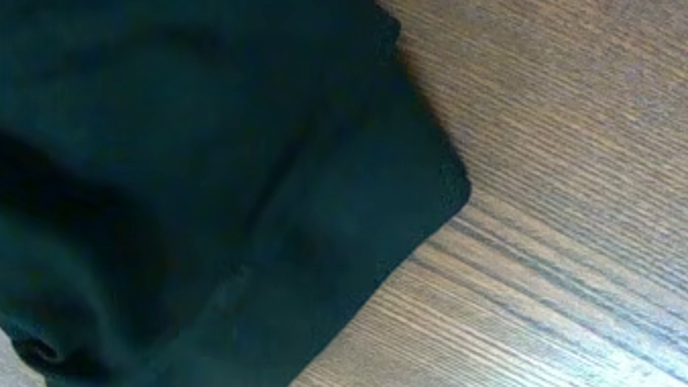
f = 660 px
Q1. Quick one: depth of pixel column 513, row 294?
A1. Its depth is about 251mm.

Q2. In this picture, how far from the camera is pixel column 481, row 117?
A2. It's roughly 243mm from the lens.

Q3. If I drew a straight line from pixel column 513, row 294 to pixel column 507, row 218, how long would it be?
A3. Approximately 30mm.

